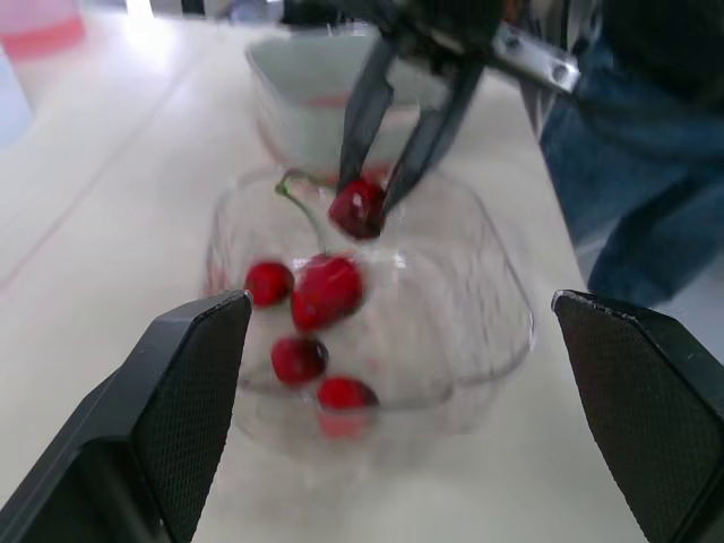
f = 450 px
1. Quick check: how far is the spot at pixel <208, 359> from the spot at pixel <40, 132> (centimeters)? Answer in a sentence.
distance from the spot at pixel <208, 359> to the spot at pixel <40, 132> is roughly 45.7 centimeters
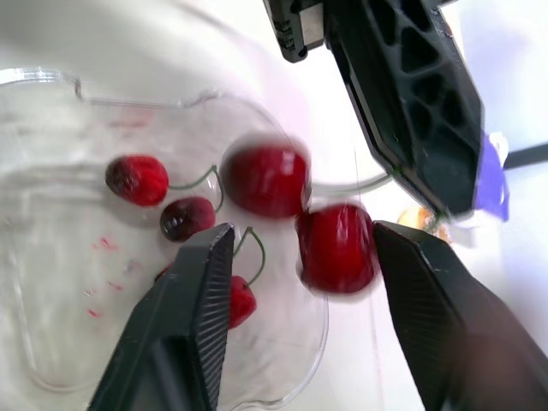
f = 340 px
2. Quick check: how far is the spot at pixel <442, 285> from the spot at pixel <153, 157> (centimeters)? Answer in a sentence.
distance from the spot at pixel <442, 285> to the spot at pixel <153, 157> is roughly 17.0 centimeters
